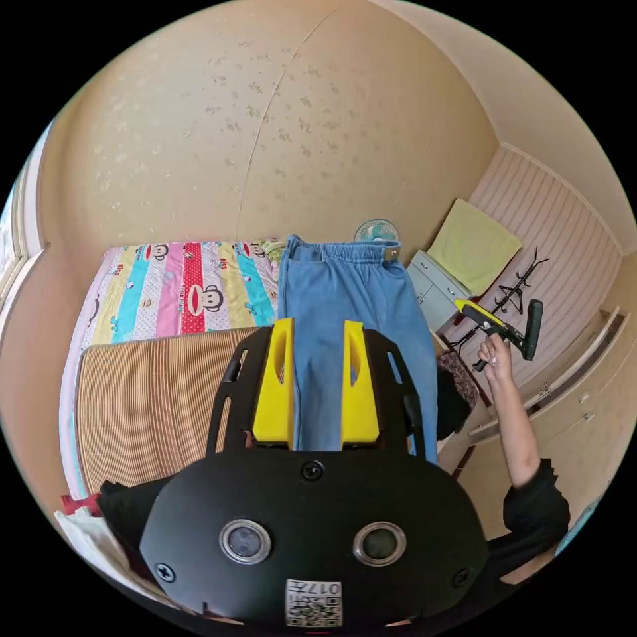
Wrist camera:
Along the viewing direction, how far away is the point at column 234, row 249?
1: 113.4 cm 2: 165.6 cm 3: 241.9 cm
1: 113.4 cm
Estimate the camera's range to the point at column 387, row 198.
1: 141.3 cm 2: 68.5 cm 3: 33.2 cm 4: 16.1 cm
1: 141.3 cm
Estimate depth: the point at column 192, row 430.
1: 21.1 cm 2: 98.2 cm 3: 45.5 cm 4: 212.0 cm
3: 45.5 cm
